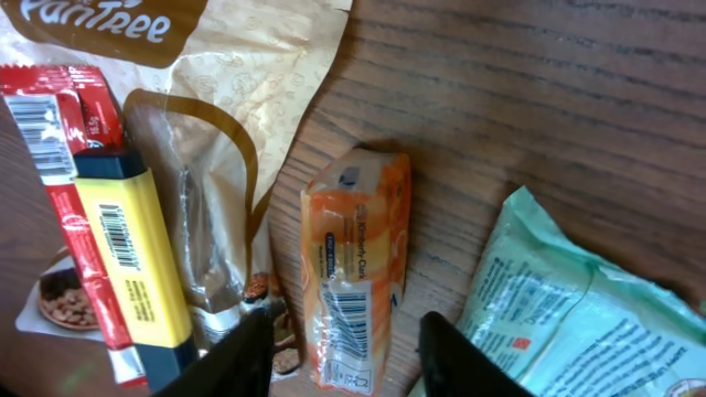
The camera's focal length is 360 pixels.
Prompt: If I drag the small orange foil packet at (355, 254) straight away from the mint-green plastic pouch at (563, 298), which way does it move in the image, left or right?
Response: left

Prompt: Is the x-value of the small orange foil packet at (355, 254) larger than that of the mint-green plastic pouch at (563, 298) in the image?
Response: no

